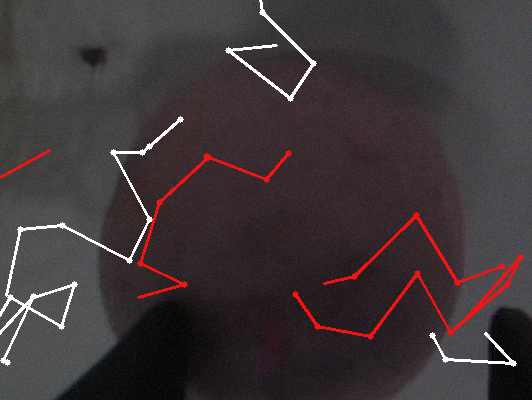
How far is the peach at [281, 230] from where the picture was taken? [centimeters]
11.9 centimetres
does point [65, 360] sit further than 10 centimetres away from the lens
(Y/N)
Y
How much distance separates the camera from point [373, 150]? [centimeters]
12.4 centimetres
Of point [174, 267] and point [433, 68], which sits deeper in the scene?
point [433, 68]
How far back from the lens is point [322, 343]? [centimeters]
12.1 centimetres
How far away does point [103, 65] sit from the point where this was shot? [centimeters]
15.9 centimetres
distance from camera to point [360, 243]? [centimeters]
11.9 centimetres
